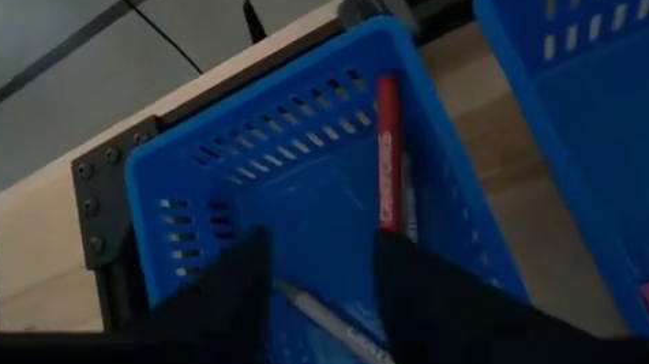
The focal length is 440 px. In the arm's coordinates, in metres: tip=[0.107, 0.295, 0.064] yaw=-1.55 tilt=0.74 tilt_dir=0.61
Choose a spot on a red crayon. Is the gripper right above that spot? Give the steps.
Red crayon: at (385, 172)
Going straight down, the gripper lands at: (399, 264)
Error right in the image ~ 0.007 m, after correcting for the viewing angle (in raw pixels, the point is left of the landing spot)
Error up in the image ~ 0.027 m
Image right, in the arm's axes = (cos(yaw), sin(yaw)) = (cos(-1.55), sin(-1.55)) = (0.021, -1.000)
Image up, in the arm's axes = (-sin(yaw), cos(yaw)) = (1.000, 0.021)
Move = error right * image right + error up * image up = 0.007 * (0.021, -1.000) + 0.027 * (1.000, 0.021) = (0.027, -0.006) m
Goal = tip + move = (0.107, 0.295) + (0.027, -0.006) = (0.134, 0.289) m
Distance to move = sqrt(0.027**2 + (-0.006)**2) = 0.028 m
Lined up (within 0.02 m)? 0.028 >= 0.02, so no
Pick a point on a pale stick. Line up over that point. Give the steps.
Pale stick: at (320, 319)
Going straight down, the gripper lands at: (399, 264)
Error right in the image ~ -0.031 m
Error up in the image ~ -0.020 m
Image right, in the arm's axes = (cos(yaw), sin(yaw)) = (cos(-1.55), sin(-1.55)) = (0.021, -1.000)
Image up, in the arm's axes = (-sin(yaw), cos(yaw)) = (1.000, 0.021)
Move = error right * image right + error up * image up = -0.031 * (0.021, -1.000) + (-0.020) * (1.000, 0.021) = (-0.021, 0.031) m
Goal = tip + move = (0.107, 0.295) + (-0.021, 0.031) = (0.086, 0.326) m
Distance to move = sqrt((-0.021)**2 + 0.031**2) = 0.037 m
Already lined up (within 0.02 m)? 0.037 >= 0.02, so no
